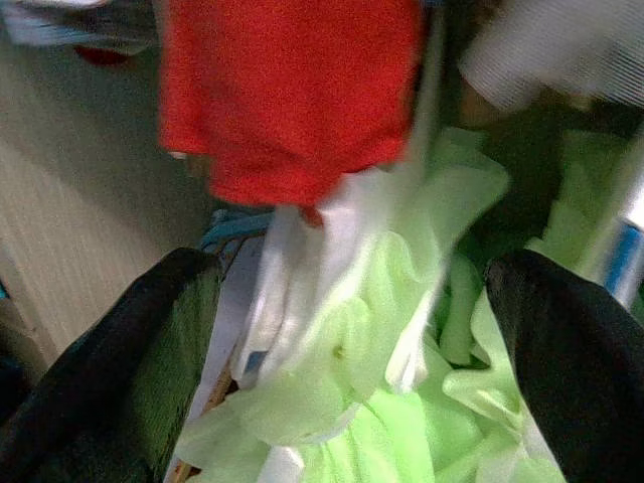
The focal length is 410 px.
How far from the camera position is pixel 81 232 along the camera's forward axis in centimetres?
49.6

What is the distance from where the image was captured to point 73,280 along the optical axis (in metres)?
0.505

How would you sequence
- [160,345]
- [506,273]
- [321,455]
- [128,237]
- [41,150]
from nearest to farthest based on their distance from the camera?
[160,345], [506,273], [321,455], [41,150], [128,237]

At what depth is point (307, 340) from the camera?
0.226 m

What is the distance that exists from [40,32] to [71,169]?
0.912ft

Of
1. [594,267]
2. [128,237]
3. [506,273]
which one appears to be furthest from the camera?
[128,237]

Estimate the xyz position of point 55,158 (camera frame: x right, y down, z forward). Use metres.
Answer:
(-0.292, -0.089, 0.445)

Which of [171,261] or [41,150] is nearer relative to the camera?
[171,261]

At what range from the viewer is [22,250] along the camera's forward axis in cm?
43.7

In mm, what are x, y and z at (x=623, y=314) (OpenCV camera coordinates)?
(50, 13, 69)

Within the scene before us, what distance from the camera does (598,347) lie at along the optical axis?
0.063 meters

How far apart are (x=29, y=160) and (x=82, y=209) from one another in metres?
0.083

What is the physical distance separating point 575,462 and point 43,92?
0.511m

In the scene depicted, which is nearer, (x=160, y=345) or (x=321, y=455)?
(x=160, y=345)

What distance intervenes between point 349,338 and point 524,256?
154 millimetres

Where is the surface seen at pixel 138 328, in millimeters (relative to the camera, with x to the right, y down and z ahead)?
(-29, 14, 64)

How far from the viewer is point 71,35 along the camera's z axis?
0.746 feet

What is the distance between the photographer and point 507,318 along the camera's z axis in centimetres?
9.4

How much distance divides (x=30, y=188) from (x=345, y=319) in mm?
391

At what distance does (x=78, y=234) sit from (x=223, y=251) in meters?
0.225

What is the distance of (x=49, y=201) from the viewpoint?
0.450 meters

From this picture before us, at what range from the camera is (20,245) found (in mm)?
434

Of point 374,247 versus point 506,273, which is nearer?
point 506,273
